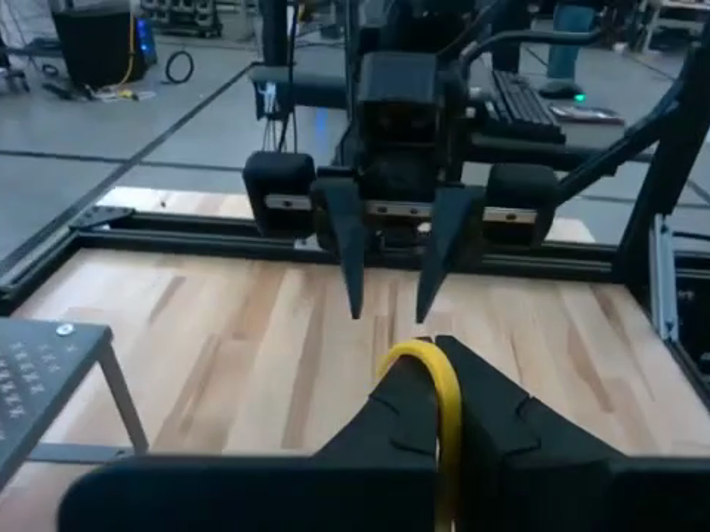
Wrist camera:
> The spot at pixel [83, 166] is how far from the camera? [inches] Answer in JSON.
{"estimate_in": 112.9}
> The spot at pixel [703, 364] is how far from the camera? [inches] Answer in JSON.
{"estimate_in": 25.9}
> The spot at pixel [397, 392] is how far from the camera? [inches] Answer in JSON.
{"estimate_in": 3.0}
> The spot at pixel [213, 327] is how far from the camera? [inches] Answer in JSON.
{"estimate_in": 20.8}
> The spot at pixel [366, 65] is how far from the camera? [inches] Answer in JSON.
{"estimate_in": 10.2}
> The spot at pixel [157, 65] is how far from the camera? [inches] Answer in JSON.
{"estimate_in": 187.6}
